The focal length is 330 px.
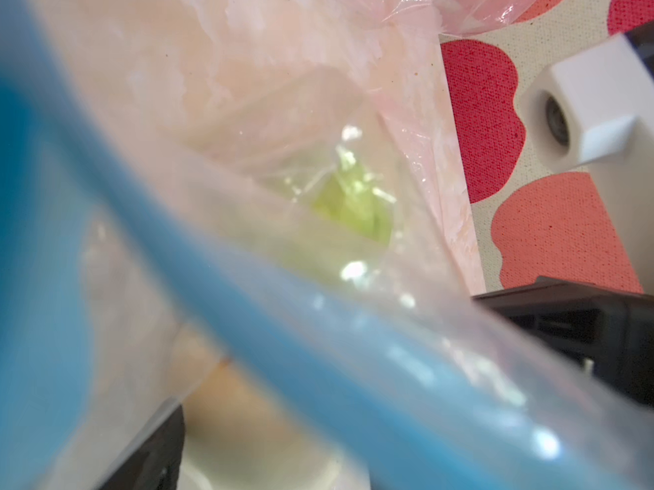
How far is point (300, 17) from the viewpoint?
0.204 metres

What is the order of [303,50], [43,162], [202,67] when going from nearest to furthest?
[43,162] → [202,67] → [303,50]

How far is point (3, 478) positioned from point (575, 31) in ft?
1.631

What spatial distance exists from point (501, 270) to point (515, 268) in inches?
0.67

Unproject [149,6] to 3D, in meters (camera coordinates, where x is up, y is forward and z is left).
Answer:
(0.100, 0.132, 0.079)

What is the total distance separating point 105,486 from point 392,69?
0.306 metres

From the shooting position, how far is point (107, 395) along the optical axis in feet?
0.391

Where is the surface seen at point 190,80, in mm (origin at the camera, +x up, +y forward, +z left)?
(73, 147, 65)

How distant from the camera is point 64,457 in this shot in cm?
10.9

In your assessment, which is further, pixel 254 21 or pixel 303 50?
pixel 303 50

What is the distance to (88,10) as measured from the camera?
0.114 m

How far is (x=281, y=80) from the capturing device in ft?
0.622

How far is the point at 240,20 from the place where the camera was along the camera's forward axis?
16.9cm

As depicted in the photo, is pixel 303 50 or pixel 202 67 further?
pixel 303 50

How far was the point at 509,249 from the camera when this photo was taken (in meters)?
0.452

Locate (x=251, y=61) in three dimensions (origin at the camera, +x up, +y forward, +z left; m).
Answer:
(0.095, 0.174, 0.042)

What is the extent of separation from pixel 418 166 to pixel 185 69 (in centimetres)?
22.3

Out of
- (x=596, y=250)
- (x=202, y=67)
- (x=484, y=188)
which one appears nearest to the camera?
(x=202, y=67)

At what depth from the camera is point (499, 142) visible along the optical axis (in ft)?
1.370

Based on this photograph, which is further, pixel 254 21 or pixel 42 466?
pixel 254 21

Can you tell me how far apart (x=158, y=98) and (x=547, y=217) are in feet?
1.386

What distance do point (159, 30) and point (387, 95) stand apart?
189 millimetres

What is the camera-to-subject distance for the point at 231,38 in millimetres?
164
